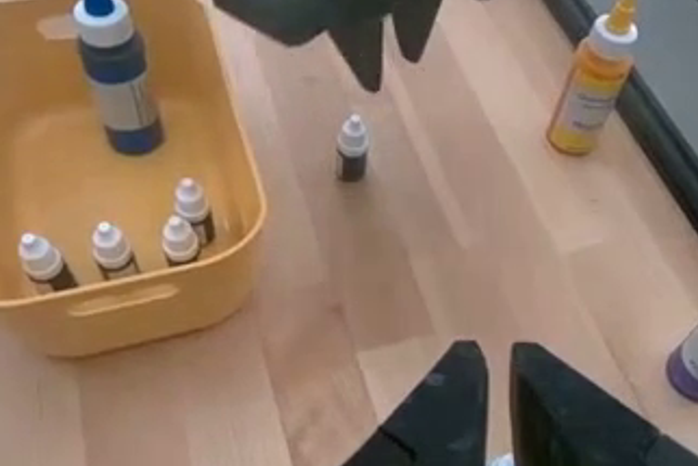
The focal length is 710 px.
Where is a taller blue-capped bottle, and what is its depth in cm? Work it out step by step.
Pixel: (120, 66)
Endpoints: (84, 66), (147, 51)
Apparent size = √((147 - 84)² + (66 - 51)²) = 65 px
Physical size ≈ 3.4 cm
Distance = focal length · physical size / apparent size = 710 · 3.4 / 65 = 37.1 cm
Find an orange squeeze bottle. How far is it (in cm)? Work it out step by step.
Pixel: (597, 81)
Endpoints: (573, 60), (624, 83)
Apparent size = √((624 - 573)² + (83 - 60)²) = 56 px
Physical size ≈ 3.5 cm
Distance = focal length · physical size / apparent size = 710 · 3.5 / 56 = 44.4 cm
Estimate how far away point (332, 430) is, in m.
0.36
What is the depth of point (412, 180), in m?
0.46
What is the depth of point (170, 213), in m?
0.42
